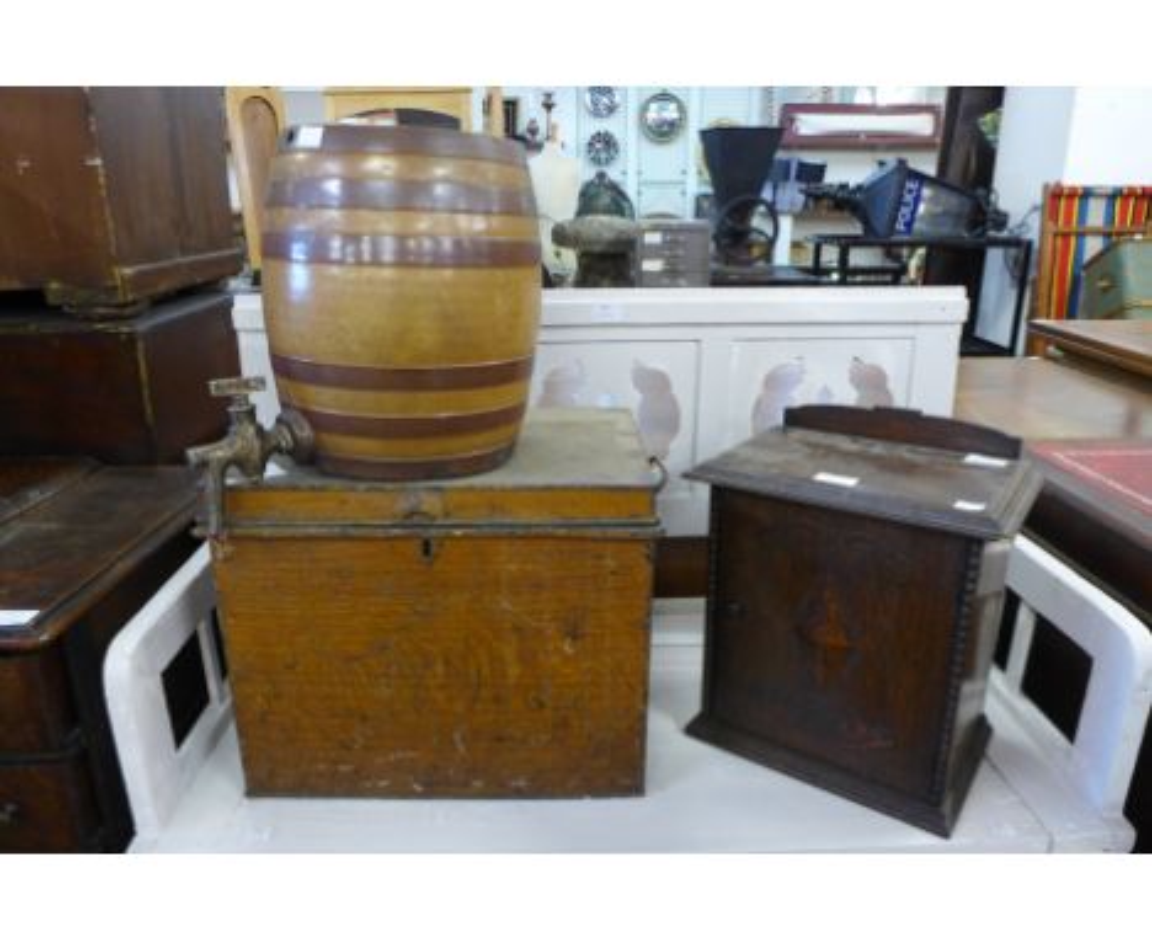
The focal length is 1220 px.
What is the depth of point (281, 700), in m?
1.376
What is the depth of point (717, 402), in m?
1.832
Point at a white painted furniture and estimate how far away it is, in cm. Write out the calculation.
Pixel: (700, 776)
Opposite edges: (131, 791), (1136, 739)
Apparent span = √((1136 − 131)² + (791 − 739)²) = 1006 px
Physical span ≈ 116.8 cm
Distance from the camera = focal length × physical span ÷ apparent span = 1220 × 116.8 ÷ 1006 = 141.6 cm
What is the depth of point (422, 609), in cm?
134.2
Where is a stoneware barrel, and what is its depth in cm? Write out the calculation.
Pixel: (402, 296)
Opposite edges: (385, 129), (422, 476)
Apparent span = √((422 − 385)² + (476 − 129)²) = 349 px
Physical span ≈ 35.6 cm
Distance from the camera = focal length × physical span ÷ apparent span = 1220 × 35.6 ÷ 349 = 124.4 cm
